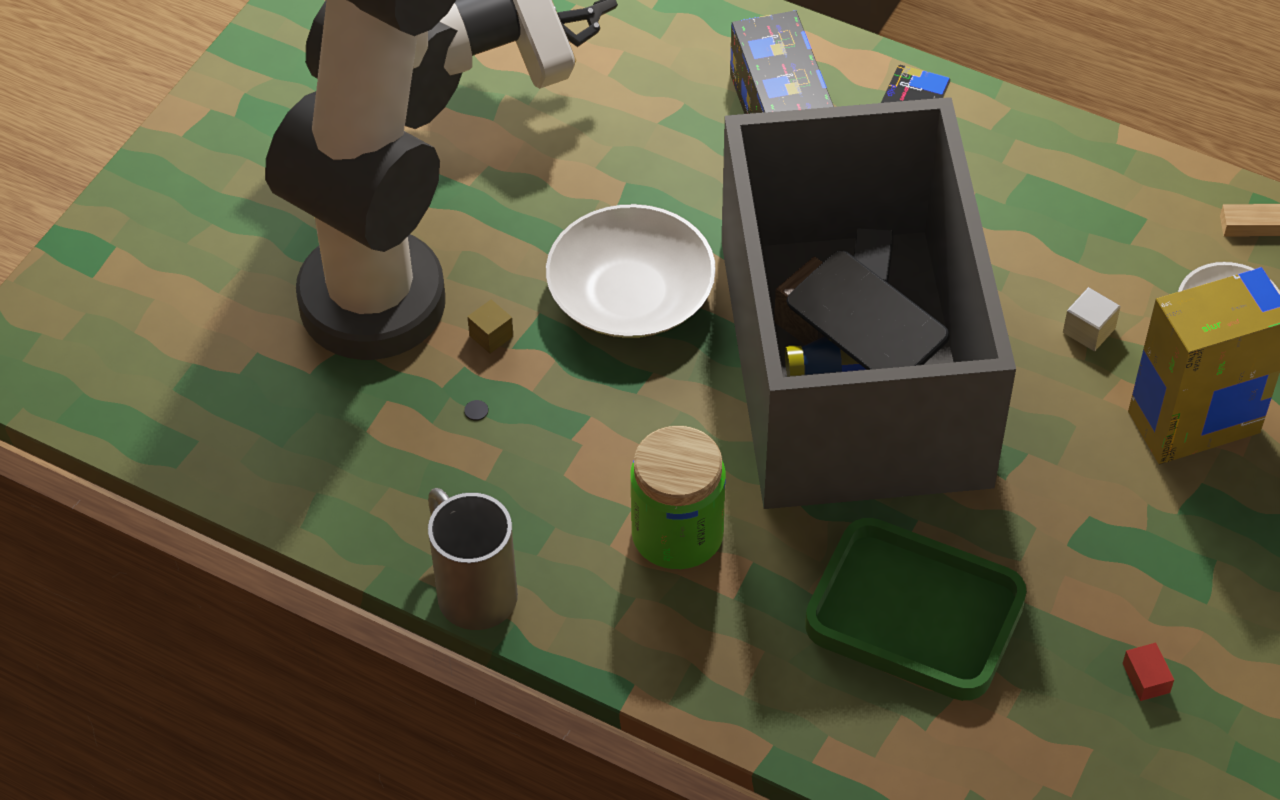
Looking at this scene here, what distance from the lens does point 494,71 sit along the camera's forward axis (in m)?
2.486

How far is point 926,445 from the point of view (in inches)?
83.71

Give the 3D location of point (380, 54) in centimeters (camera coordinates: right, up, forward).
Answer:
(-20.9, 27.9, 205.5)

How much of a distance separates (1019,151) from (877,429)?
1.452ft

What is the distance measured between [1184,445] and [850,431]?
0.309 meters

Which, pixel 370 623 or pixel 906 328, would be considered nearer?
pixel 370 623

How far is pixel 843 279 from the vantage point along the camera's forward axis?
7.310 feet

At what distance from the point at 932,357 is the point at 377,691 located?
713mm

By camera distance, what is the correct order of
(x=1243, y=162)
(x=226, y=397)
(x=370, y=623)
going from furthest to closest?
1. (x=1243, y=162)
2. (x=226, y=397)
3. (x=370, y=623)

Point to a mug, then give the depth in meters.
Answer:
(478, 580), 2.049 meters

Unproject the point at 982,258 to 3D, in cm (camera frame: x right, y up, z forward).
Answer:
(28.5, 11.8, 212.1)

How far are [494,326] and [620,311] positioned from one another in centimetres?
11.9

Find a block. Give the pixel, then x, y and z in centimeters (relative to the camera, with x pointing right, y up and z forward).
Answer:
[1091,319], at (39.9, 7.1, 225.4)

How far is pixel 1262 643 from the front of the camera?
2.095 meters

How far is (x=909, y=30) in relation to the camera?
3.638 m

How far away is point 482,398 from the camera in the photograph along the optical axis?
7.385 feet

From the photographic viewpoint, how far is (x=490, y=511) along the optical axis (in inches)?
81.72

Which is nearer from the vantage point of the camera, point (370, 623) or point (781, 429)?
point (370, 623)

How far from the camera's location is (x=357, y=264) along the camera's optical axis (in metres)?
2.209
